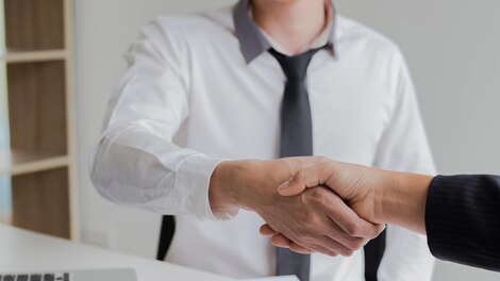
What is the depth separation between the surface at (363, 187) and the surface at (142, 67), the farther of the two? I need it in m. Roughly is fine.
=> The front-to-back separation from the surface at (363, 187) back to the surface at (142, 67) is 0.3 m.
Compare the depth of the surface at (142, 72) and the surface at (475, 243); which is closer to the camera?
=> Comparing how far the surface at (142, 72) and the surface at (475, 243) are from the camera, the nearer is the surface at (475, 243).
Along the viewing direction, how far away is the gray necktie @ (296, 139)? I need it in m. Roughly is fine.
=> Judging by eye, the gray necktie @ (296, 139) is 2.3 m from the camera.
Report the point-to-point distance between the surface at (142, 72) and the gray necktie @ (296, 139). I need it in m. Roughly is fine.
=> The real-world distance between the surface at (142, 72) and the gray necktie @ (296, 139) is approximately 0.3 m.
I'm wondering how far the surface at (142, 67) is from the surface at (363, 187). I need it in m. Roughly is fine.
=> Taking depth into account, the surface at (363, 187) and the surface at (142, 67) are 0.5 m apart.
